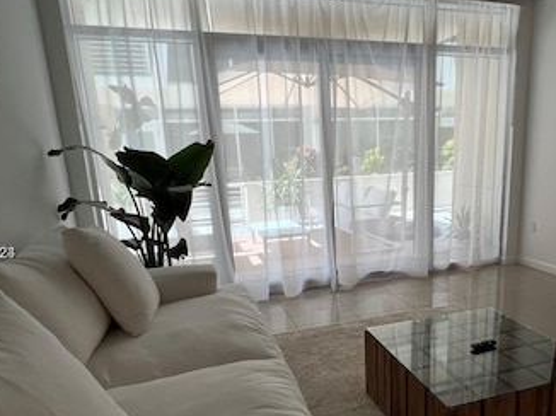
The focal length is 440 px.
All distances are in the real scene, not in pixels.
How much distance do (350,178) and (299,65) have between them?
945mm

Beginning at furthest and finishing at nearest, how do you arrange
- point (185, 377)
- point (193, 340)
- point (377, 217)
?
point (377, 217) → point (193, 340) → point (185, 377)

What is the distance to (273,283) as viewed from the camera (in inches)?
144

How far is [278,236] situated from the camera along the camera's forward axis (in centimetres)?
355

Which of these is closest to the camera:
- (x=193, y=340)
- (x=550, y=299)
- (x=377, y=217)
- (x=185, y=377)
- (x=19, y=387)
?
(x=19, y=387)

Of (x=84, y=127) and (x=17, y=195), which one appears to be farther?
(x=84, y=127)

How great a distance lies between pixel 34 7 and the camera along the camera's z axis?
3147 mm

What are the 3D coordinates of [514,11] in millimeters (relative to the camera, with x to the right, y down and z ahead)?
(2116, -1726, 3778)

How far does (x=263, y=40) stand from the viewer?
3.41 metres

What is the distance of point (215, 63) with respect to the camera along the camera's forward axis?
3385 mm

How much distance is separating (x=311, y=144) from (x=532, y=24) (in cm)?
234

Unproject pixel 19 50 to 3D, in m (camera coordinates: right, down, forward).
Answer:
(-1.38, -0.84, 2.78)

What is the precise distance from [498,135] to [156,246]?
3106 mm

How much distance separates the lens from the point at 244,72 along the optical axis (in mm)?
3410

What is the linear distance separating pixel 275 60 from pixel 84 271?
225 cm

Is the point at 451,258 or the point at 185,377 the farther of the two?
the point at 451,258

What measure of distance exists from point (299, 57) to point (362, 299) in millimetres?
1930

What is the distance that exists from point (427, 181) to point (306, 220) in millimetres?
1132

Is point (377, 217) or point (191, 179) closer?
point (191, 179)

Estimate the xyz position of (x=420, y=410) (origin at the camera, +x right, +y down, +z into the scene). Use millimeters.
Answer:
(530, 749, 1474)

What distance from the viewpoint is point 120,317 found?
177 cm

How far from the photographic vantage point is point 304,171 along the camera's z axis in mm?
3537

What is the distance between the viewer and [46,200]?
287 centimetres
